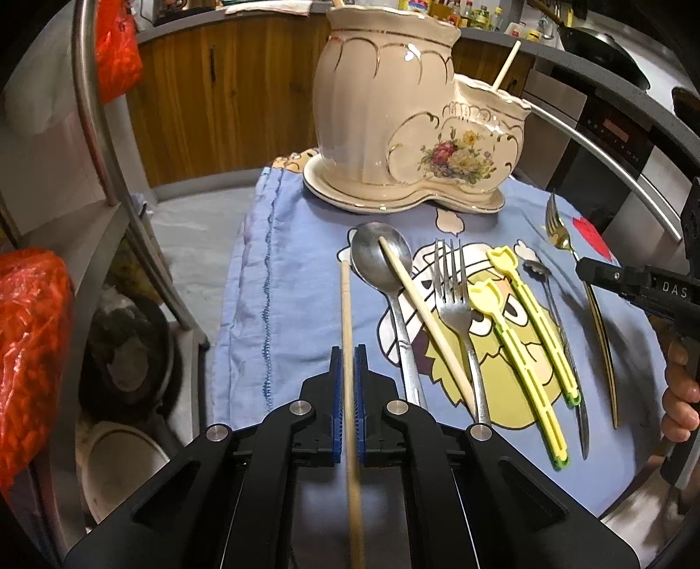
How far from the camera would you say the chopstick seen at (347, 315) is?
14.4 centimeters
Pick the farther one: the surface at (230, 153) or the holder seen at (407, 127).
The surface at (230, 153)
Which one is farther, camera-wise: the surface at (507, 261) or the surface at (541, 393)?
The surface at (507, 261)
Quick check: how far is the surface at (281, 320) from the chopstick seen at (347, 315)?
3.5 centimeters
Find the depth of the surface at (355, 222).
19.3 centimeters
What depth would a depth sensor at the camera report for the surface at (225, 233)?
88.9 centimeters
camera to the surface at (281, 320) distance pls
13.8 centimeters
